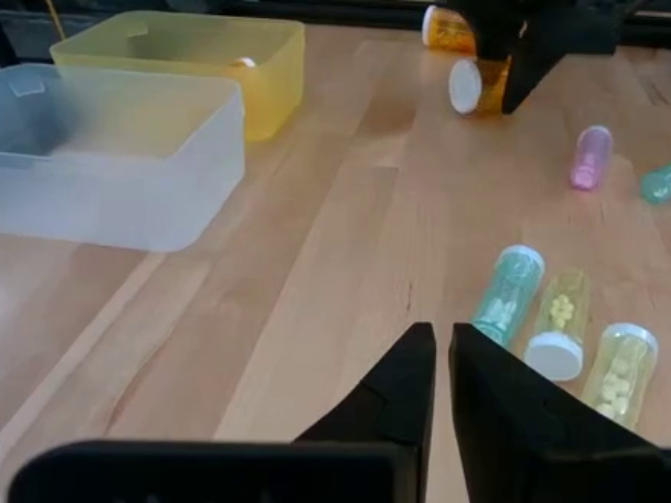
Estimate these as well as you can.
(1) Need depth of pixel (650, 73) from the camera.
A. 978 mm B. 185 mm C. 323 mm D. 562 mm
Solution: D. 562 mm
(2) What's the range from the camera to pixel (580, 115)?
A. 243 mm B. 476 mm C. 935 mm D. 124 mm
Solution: B. 476 mm
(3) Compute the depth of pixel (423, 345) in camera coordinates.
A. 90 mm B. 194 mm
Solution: A. 90 mm
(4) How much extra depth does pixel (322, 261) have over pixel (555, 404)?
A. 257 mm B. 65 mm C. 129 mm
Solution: A. 257 mm
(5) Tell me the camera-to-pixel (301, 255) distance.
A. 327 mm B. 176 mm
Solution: A. 327 mm
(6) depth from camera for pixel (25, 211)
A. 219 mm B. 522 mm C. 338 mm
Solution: C. 338 mm
